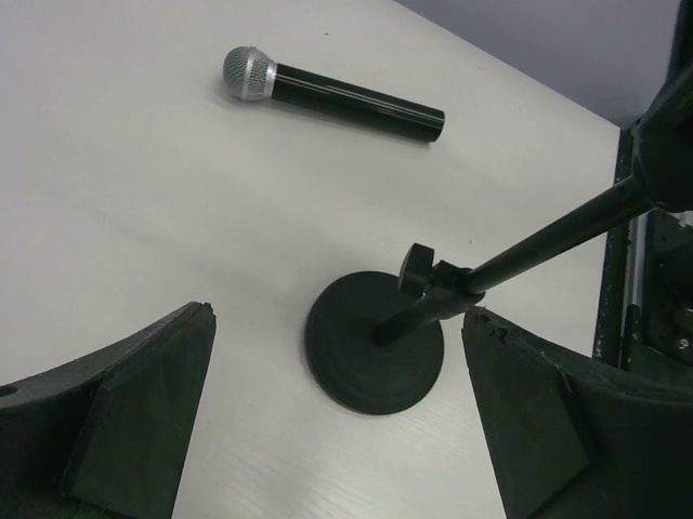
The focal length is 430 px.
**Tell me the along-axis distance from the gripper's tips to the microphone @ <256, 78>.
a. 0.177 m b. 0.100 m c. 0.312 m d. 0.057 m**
c

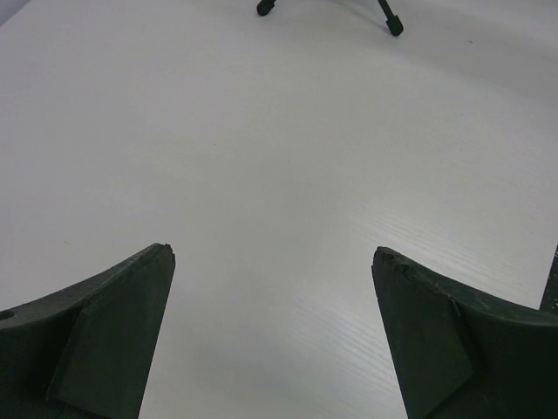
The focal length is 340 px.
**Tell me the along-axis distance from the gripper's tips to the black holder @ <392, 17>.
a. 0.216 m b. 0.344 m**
b

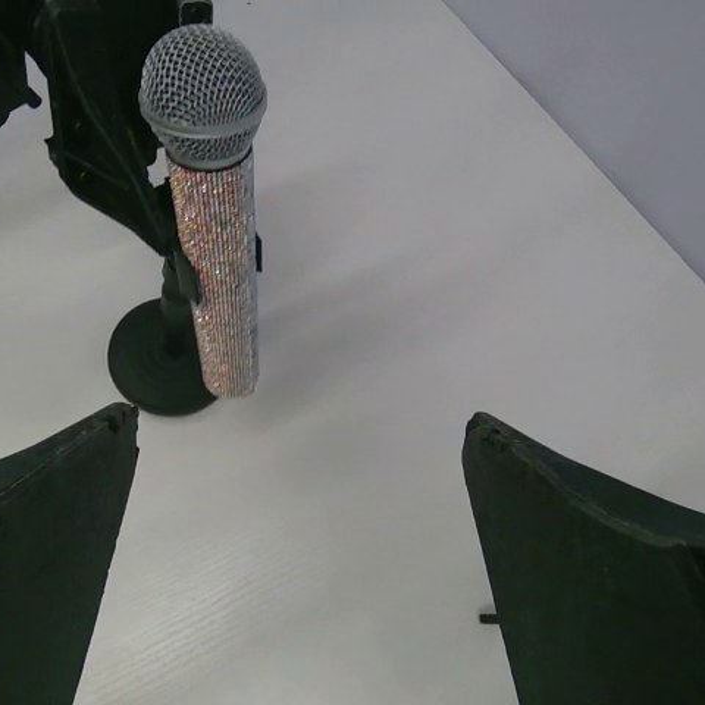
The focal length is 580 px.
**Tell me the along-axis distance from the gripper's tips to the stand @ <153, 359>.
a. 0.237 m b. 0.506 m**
a

